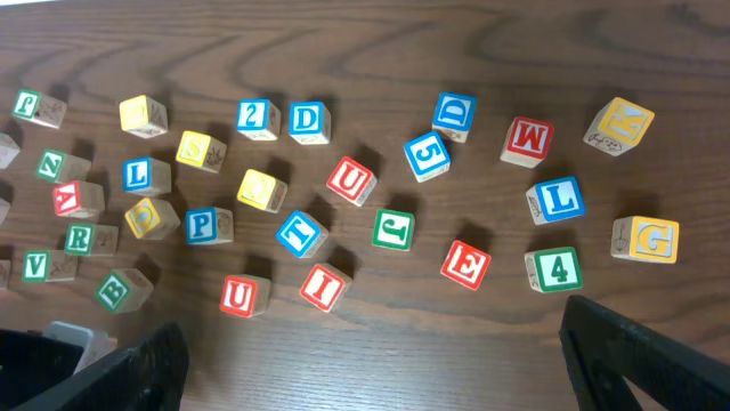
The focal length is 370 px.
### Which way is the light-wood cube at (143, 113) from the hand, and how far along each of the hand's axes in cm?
left 21.7; up 0.2; forward 29.2

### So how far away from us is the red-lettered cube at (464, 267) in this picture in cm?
28.6

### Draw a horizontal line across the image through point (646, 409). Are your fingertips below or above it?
above

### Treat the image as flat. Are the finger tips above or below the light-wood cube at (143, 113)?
below

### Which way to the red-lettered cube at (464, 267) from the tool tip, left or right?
right

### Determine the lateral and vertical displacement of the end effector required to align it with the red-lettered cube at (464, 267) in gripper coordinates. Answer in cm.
right 7.9; down 9.2

